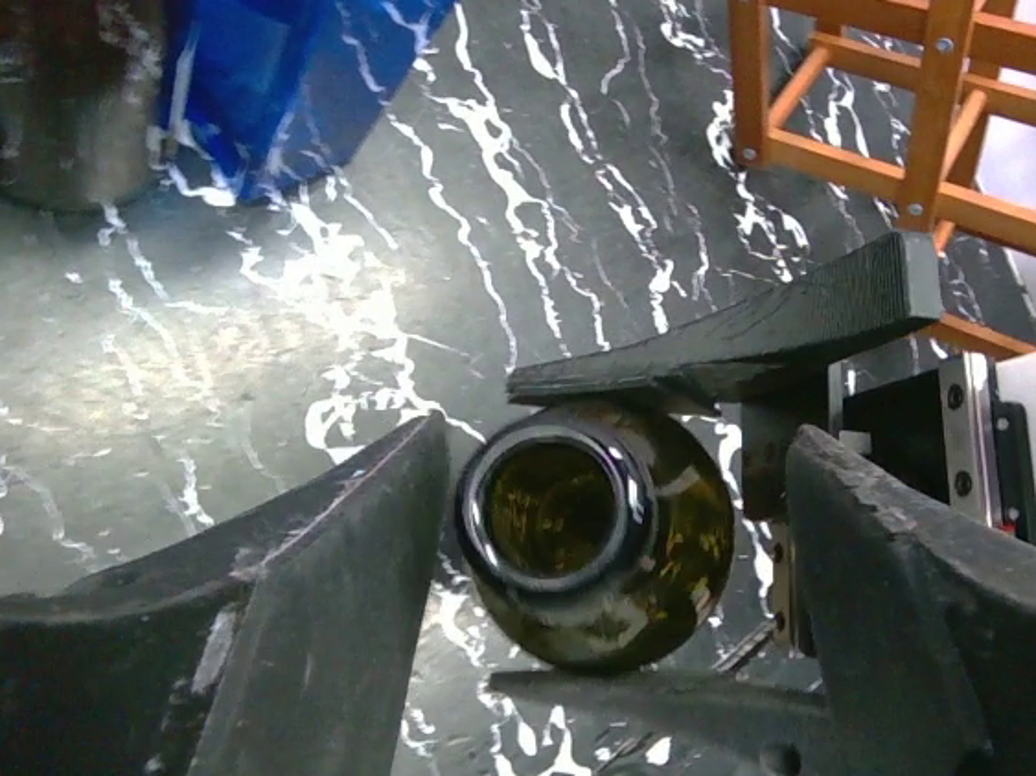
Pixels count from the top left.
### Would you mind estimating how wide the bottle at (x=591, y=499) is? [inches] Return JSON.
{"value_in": 2.8}

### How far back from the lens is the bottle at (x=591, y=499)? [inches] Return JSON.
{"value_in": 7.7}

